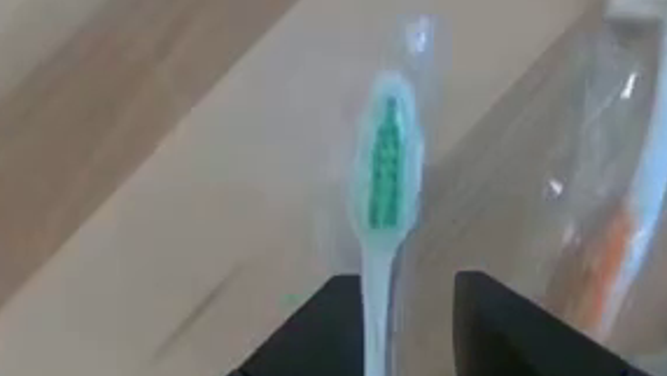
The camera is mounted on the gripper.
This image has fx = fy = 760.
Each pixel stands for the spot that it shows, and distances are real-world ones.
the spot at pixel column 325, row 363 → the spot at pixel column 157, row 316 length - 8.1 centimetres.
measured distance the spot at pixel column 171, row 87 to the spot at pixel column 52, row 5 - 3.1 centimetres.
Euclidean the spot at pixel column 502, row 171–the spot at pixel column 481, row 206 - 0.8 centimetres.
the spot at pixel column 325, row 363 depth estimate - 7.6 centimetres.
measured depth of the spot at pixel column 171, row 87 - 15.3 centimetres.
the spot at pixel column 157, row 316 camera depth - 15.0 centimetres.
